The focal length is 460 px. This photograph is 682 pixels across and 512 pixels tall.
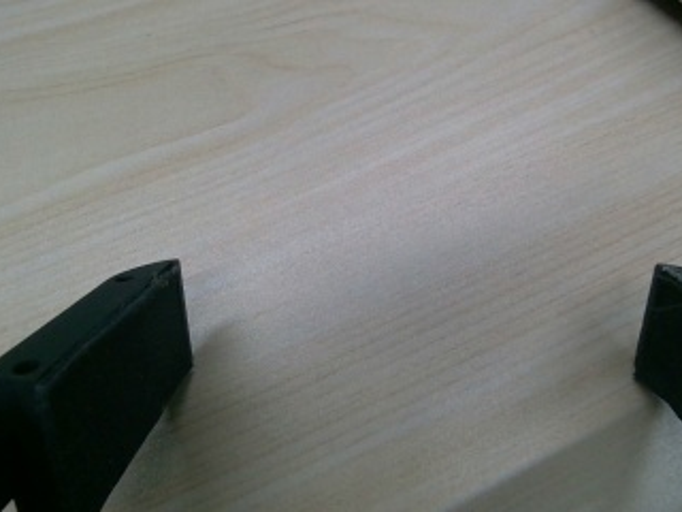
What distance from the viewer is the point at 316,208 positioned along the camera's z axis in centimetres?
12.2

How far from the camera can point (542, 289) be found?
0.357 ft

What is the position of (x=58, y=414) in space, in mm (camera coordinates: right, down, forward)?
(-35, 20, 59)

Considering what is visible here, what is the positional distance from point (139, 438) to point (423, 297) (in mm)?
65

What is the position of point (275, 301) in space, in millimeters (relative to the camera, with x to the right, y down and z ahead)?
(-15, 11, 112)

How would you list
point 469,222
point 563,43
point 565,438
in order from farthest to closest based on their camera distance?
point 563,43
point 469,222
point 565,438

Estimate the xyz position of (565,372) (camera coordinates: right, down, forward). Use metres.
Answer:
(0.050, 0.026, 0.100)

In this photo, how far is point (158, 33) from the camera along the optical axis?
158 mm

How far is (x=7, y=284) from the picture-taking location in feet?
0.390

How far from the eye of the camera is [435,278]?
111mm

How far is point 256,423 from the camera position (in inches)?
3.93

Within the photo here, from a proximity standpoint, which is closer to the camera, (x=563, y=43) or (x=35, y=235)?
(x=35, y=235)

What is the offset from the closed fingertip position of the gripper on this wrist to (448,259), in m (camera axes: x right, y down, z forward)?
(0.010, -0.007, 0.000)

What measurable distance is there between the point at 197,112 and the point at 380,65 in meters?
0.058

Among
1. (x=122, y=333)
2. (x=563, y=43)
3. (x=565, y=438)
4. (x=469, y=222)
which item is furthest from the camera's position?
(x=563, y=43)

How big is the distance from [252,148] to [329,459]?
0.278 ft

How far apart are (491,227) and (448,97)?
0.046 metres

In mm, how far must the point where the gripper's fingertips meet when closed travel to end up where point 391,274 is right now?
6

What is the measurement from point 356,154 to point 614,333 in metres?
0.079

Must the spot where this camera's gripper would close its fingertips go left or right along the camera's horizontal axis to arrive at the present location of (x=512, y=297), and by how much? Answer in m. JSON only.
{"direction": "right", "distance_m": 0.024}

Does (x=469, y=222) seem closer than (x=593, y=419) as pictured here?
No

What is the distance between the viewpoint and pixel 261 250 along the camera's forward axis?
11.8cm

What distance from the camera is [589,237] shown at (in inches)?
4.43

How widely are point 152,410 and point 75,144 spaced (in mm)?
94

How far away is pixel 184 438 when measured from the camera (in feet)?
0.328

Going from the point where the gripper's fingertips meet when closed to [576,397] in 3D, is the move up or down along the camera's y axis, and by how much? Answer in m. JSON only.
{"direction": "down", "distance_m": 0.024}
